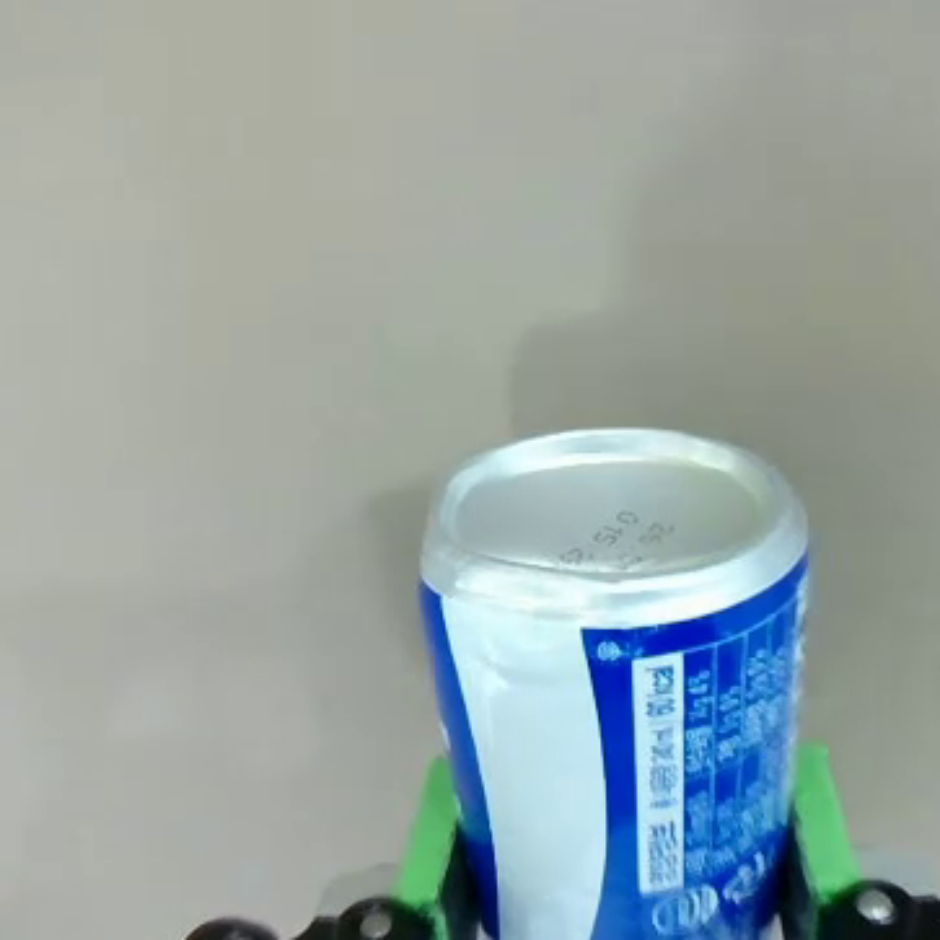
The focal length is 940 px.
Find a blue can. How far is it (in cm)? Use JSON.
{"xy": [617, 752], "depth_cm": 9.6}
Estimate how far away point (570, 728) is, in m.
0.096
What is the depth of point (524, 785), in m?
0.101
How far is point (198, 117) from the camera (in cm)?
11.8
